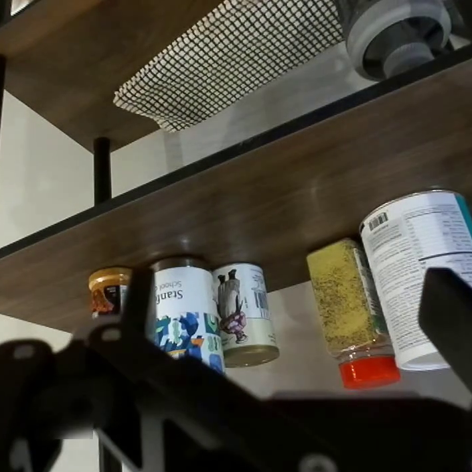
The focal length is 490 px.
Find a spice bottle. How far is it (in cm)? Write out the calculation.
Location: (345, 294)
Edge pixels: (329, 244), (371, 387)
Span in the image = sqrt((371 - 329)^2 + (387 - 244)^2) = 149 px
True span: about 14.9 cm
Distance = focal length * true span / span in the image = 490 * 14.9 / 149 = 49.0 cm
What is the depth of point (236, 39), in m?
0.737
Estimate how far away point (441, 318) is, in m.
0.147
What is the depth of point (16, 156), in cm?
118.2
